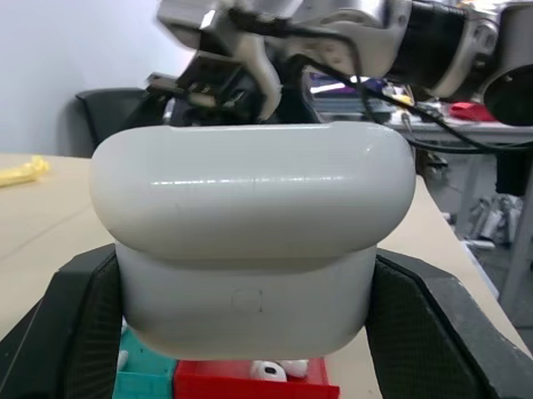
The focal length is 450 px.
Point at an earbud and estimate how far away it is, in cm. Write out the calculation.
Location: (262, 369)
Edge pixels: (251, 368), (283, 373)
Span in the image = sqrt((283 - 251)^2 + (373 - 368)^2) = 32 px
Real span: about 1.7 cm
Distance = focal length * real span / span in the image = 450 * 1.7 / 32 = 23.9 cm
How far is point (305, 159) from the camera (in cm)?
7.5
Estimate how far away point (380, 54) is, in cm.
30.8
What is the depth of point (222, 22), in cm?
24.6
